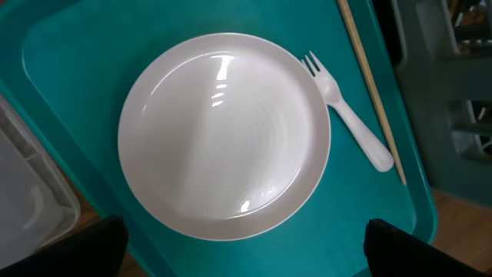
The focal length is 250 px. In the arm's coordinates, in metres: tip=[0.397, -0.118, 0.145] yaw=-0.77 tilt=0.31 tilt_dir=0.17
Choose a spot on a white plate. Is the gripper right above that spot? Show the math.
White plate: at (224, 139)
Where the gripper would land: (217, 143)
Error right in the picture ≈ 0.006 m
Error up in the picture ≈ 0.003 m
Picture right, in the arm's axes = (cos(yaw), sin(yaw)) = (cos(-0.77), sin(-0.77)) = (0.718, -0.696)
Picture up, in the arm's axes = (-sin(yaw), cos(yaw)) = (0.696, 0.718)
Move = error right · picture right + error up · picture up = 0.006 · (0.718, -0.696) + 0.003 · (0.696, 0.718) = (0.006, -0.002) m
New position = tip + move = (0.397, -0.118) + (0.006, -0.002) = (0.403, -0.120) m
Length of the move = √(0.006² + (-0.002)²) = 0.006 m
Lined up (within 0.02 m)? 0.006 < 0.02, so yes
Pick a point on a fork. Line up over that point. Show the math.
Fork: at (377, 152)
Where the gripper would land: (217, 143)
Error right in the picture ≈ 0.167 m
Error up in the picture ≈ -0.015 m
Picture right, in the arm's axes = (cos(yaw), sin(yaw)) = (cos(-0.77), sin(-0.77)) = (0.718, -0.696)
Picture up, in the arm's axes = (-sin(yaw), cos(yaw)) = (0.696, 0.718)
Move = error right · picture right + error up · picture up = 0.167 · (0.718, -0.696) + (-0.015) · (0.696, 0.718) = (0.109, -0.127) m
New position = tip + move = (0.397, -0.118) + (0.109, -0.127) = (0.506, -0.245) m
Length of the move = √(0.109² + (-0.127)²) = 0.167 m
Lined up before moving (within 0.02 m)? 0.167 ≥ 0.02, so no
